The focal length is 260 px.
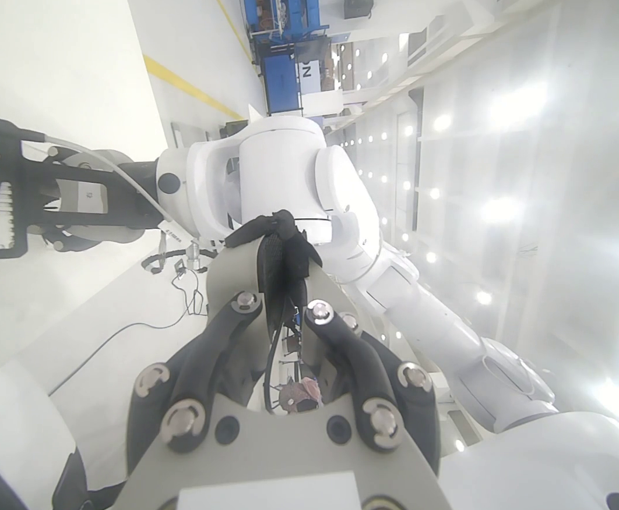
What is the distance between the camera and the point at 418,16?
4427 millimetres

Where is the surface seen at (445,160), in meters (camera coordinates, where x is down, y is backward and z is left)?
(-1.894, -5.318, -2.663)

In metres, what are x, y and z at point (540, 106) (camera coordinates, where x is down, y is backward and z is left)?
(-2.173, -3.950, -3.311)

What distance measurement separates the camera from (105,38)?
13.88 inches

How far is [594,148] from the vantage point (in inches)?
139.07

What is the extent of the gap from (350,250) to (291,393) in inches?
156.73

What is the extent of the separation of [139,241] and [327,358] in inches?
17.71

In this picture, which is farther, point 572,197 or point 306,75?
point 306,75

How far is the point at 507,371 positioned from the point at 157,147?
0.737 meters

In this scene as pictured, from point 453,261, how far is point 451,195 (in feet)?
4.271

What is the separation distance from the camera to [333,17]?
4.456 m

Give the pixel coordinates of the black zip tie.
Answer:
[268,377]

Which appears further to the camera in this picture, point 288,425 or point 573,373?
point 573,373

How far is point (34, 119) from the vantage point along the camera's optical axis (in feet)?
0.815

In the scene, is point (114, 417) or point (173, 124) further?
point (173, 124)

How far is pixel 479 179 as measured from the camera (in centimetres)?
479.9

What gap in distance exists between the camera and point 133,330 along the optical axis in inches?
51.77

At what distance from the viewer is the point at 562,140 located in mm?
3793
